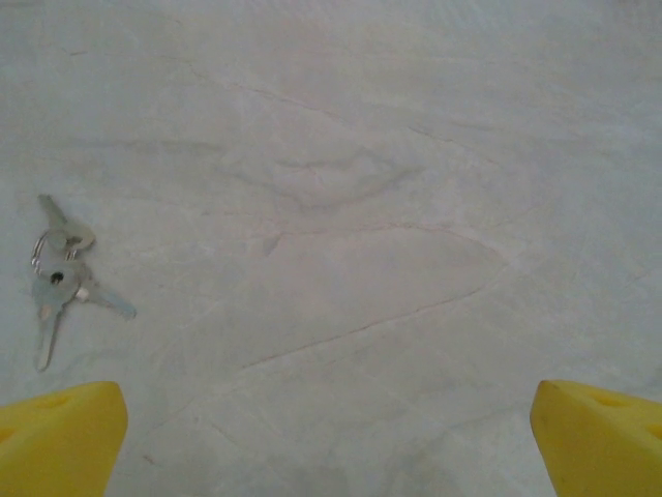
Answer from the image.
Let me know the depth of the spot at <182, 204>. Reply in plain English.
That's 18.4cm.
Let me know the depth of the spot at <139, 145>. Reply in plain English.
That's 20.1cm.
Let me know the depth of the desk at <362, 155>. Reply in plain English.
That's 20.5cm.
Let me know the depth of the spot at <424, 464>. Reply in plain English.
That's 13.3cm.
Let me know the depth of the spot at <574, 245>. Reply in plain English.
That's 18.3cm.
Let me know the depth of the spot at <422, 199>. Reply in plain English.
That's 19.2cm.
From the desk at <362, 155>, how far is the spot at <394, 245>? Reply in plain English.
5.5cm or so.
